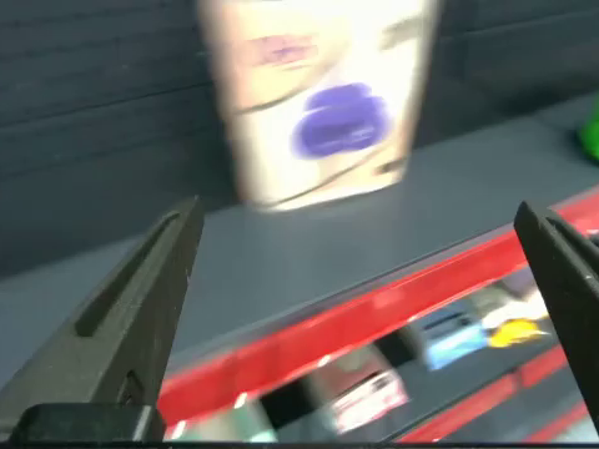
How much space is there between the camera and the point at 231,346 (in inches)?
12.01

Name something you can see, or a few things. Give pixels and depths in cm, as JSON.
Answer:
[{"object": "toilet roll pack", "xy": [320, 100], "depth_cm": 30.9}]

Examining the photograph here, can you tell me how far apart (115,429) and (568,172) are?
45.1 centimetres

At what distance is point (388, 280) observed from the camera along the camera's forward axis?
33.1 cm

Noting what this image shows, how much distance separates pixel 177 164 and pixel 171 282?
0.396 metres

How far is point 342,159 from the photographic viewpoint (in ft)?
1.156

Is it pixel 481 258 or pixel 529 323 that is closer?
pixel 481 258

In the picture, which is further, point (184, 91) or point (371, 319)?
point (184, 91)

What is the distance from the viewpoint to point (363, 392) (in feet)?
2.097

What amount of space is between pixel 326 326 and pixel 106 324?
252mm

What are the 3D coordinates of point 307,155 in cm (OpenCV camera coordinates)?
(0.7, -5.8, 34.4)

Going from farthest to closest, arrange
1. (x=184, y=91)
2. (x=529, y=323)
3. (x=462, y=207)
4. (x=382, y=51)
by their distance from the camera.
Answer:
(x=529, y=323) → (x=184, y=91) → (x=462, y=207) → (x=382, y=51)

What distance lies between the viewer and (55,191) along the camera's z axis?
1.519 ft

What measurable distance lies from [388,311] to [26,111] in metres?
0.408

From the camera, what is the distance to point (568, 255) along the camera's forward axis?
0.095 meters

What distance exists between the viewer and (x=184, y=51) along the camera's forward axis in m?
0.454

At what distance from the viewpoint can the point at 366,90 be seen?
30.8 centimetres

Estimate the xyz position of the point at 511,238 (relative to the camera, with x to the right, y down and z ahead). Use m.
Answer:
(0.190, 0.013, 0.353)
